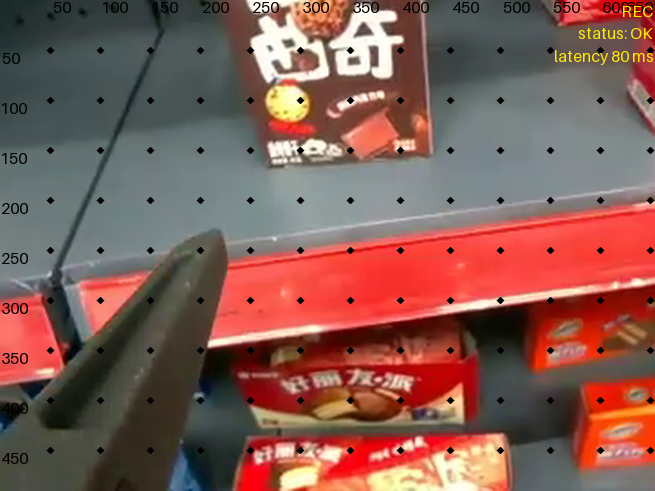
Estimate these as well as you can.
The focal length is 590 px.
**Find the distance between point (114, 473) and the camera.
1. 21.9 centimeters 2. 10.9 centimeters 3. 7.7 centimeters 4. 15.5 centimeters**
3

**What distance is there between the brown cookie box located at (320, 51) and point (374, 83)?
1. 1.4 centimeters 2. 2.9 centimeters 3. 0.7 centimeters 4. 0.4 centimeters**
2

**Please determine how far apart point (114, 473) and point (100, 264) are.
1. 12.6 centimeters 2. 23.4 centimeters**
2

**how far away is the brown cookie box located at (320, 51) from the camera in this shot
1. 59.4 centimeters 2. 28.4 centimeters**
2

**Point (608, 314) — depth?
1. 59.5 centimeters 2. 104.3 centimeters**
1

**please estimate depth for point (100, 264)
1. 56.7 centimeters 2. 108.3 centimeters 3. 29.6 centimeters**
3

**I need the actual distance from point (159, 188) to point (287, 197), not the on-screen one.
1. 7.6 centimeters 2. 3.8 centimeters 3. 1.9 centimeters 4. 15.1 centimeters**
1

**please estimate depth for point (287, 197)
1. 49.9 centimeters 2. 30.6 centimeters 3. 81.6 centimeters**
2

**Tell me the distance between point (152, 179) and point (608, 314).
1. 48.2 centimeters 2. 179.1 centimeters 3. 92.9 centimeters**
1

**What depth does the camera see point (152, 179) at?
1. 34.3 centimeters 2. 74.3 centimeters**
1

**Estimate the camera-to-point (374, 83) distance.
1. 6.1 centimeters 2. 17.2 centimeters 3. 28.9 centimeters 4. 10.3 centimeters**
3

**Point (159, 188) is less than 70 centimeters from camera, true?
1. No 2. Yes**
2

